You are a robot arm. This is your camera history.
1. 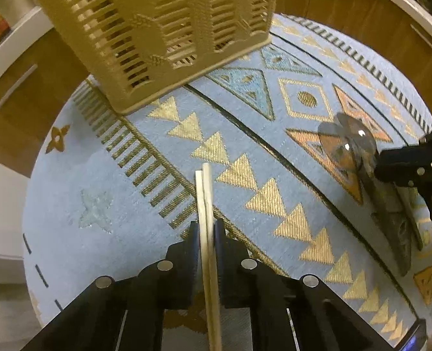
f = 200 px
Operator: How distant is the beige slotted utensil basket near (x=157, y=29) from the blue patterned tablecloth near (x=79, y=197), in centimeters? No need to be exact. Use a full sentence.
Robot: From the blue patterned tablecloth near (x=79, y=197) to the beige slotted utensil basket near (x=157, y=29) it is 15 cm.
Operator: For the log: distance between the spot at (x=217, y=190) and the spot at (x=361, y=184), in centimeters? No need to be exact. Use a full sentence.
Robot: The distance from the spot at (x=217, y=190) to the spot at (x=361, y=184) is 12 cm.
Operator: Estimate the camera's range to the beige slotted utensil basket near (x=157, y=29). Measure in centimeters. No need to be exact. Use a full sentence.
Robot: The estimated depth of the beige slotted utensil basket near (x=157, y=29) from the camera is 10 cm.
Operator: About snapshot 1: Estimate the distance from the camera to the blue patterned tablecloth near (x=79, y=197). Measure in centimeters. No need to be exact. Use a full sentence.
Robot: The z-distance from the camera to the blue patterned tablecloth near (x=79, y=197) is 14 cm.
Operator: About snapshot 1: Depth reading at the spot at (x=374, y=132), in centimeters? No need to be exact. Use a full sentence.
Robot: Looking through the camera, the spot at (x=374, y=132) is about 15 cm away.
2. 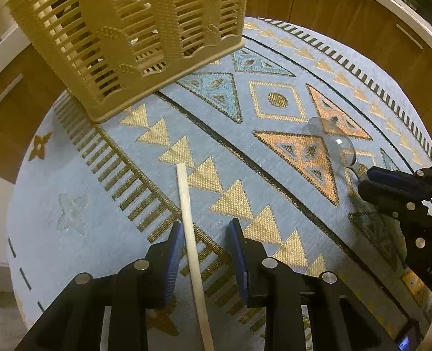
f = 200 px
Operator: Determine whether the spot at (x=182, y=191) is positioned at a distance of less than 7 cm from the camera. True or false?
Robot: False
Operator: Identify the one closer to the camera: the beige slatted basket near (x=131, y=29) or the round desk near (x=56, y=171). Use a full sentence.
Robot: In the depth comparison of the beige slatted basket near (x=131, y=29) and the round desk near (x=56, y=171), the closer one is the beige slatted basket.
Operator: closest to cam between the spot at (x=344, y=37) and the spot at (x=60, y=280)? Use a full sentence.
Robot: In the depth comparison of the spot at (x=344, y=37) and the spot at (x=60, y=280), the closer one is the spot at (x=60, y=280).
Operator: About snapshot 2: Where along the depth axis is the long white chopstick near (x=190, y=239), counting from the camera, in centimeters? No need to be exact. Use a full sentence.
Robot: The long white chopstick near (x=190, y=239) lies at roughly 13 cm from the camera.
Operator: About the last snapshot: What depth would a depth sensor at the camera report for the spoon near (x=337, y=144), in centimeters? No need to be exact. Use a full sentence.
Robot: The spoon near (x=337, y=144) lies at roughly 15 cm from the camera.
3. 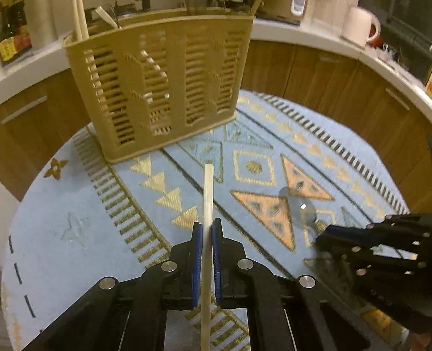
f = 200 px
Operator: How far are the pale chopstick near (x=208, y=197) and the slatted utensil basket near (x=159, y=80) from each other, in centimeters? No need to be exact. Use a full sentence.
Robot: The pale chopstick near (x=208, y=197) and the slatted utensil basket near (x=159, y=80) sit about 12 cm from each other.
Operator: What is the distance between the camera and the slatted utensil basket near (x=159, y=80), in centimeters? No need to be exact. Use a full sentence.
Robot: In this image, the depth of the slatted utensil basket near (x=159, y=80) is roughly 16 cm.
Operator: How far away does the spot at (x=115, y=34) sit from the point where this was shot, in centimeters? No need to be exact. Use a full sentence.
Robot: The distance from the camera to the spot at (x=115, y=34) is 11 cm.
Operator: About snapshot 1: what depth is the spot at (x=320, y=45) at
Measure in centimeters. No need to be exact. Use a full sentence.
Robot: The distance between the lens and the spot at (x=320, y=45) is 18 cm.
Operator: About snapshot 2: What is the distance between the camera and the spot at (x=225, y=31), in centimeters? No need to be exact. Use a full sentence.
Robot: The camera sees the spot at (x=225, y=31) at a depth of 16 cm.
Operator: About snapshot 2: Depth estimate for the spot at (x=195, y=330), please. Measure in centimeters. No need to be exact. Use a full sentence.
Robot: The spot at (x=195, y=330) lies at roughly 11 cm from the camera.
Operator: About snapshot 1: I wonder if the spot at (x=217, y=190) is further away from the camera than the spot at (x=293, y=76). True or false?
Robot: False
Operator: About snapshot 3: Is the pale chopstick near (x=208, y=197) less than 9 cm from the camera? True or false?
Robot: False
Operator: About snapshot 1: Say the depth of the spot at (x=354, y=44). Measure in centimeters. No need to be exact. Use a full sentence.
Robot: The depth of the spot at (x=354, y=44) is 19 cm.
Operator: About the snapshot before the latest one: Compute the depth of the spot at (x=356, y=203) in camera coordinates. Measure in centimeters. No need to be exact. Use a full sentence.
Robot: The spot at (x=356, y=203) has a depth from the camera of 13 cm.
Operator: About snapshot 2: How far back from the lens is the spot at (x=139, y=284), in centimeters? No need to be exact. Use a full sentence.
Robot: From the lens, the spot at (x=139, y=284) is about 6 cm away.
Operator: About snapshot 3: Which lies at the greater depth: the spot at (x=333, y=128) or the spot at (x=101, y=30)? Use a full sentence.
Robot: Comparing the spot at (x=101, y=30) and the spot at (x=333, y=128), the more distant object is the spot at (x=333, y=128).
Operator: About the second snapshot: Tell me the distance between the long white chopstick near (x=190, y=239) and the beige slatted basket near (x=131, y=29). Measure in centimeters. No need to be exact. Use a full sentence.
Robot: The real-world distance between the long white chopstick near (x=190, y=239) and the beige slatted basket near (x=131, y=29) is approximately 15 cm.
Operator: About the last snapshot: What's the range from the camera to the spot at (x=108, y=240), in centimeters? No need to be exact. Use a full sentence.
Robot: The distance from the camera to the spot at (x=108, y=240) is 16 cm.
